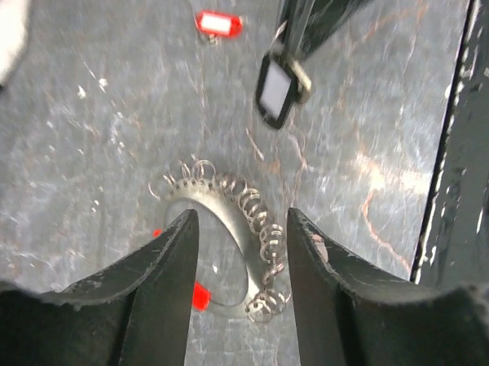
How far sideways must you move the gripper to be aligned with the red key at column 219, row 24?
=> Left 2.3 centimetres
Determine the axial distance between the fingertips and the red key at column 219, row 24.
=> 25.8 centimetres
